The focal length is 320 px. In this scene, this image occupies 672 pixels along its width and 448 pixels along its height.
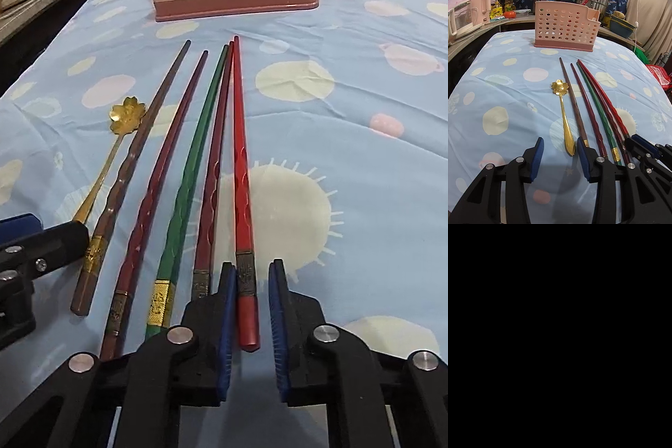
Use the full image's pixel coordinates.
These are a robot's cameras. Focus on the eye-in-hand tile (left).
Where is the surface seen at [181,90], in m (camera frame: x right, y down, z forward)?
(-0.031, -0.094, 0.213)

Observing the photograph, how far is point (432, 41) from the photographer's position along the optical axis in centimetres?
19.7

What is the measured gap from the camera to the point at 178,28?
28.3 centimetres

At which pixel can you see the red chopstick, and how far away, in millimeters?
(241, 167), 160 millimeters

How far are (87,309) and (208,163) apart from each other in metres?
0.096

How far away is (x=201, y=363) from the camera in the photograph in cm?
7.5

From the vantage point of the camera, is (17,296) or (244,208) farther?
(244,208)

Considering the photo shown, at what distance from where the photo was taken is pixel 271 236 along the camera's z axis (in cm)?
13.8

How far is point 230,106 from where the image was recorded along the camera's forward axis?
0.629 feet

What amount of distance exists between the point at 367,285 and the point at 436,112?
121 mm

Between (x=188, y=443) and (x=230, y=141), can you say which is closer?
(x=188, y=443)

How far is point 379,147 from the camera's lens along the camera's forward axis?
151 mm

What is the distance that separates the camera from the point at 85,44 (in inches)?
12.79

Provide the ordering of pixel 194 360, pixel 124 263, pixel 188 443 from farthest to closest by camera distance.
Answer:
pixel 124 263 > pixel 188 443 > pixel 194 360

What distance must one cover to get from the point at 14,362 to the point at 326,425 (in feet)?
0.477

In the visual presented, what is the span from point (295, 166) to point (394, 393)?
117mm

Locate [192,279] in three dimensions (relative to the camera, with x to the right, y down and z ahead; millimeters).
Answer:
(-14, 24, 135)

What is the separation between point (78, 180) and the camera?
0.608 feet
